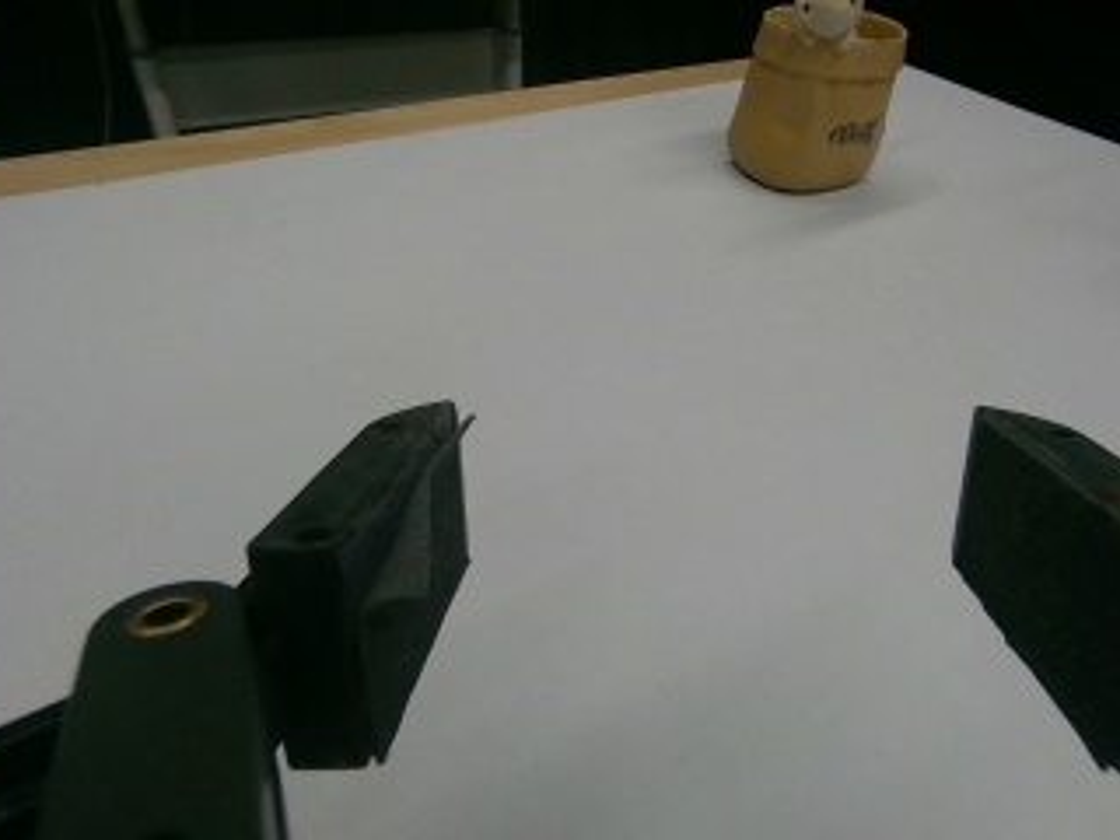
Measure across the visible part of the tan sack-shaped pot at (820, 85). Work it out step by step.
Actual size ≈ 7.3 cm
Edge pixels: (747, 78), (882, 117)
Size in the image = √((882 − 747)² + (117 − 78)²) = 141 px
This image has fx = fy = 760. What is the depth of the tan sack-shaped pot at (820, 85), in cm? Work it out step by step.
Distance = focal length × actual size ÷ size in the image = 760 × 7.3 ÷ 141 = 39.3 cm
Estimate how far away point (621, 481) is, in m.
0.236
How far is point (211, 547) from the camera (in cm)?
20.1
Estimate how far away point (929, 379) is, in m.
0.294
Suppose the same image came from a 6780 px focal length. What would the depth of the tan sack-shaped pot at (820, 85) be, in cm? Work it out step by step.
Distance = focal length × actual size ÷ size in the image = 6780 × 7.3 ÷ 141 = 351.0 cm
